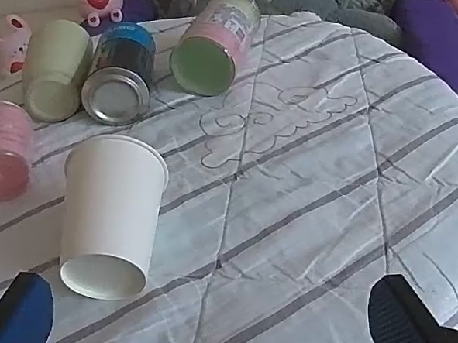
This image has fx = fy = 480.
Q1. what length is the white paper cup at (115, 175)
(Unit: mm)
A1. I'd guess 107 mm.

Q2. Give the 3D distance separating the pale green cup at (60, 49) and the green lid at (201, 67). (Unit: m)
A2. Around 0.152 m, point to point.

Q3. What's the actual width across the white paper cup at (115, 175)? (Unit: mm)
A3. Somewhere near 58 mm.

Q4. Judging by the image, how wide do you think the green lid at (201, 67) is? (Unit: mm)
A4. 65 mm, roughly.

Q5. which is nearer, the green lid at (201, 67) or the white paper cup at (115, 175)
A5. The white paper cup, I think.

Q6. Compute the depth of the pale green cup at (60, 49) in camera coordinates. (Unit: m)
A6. It's 0.479 m away.

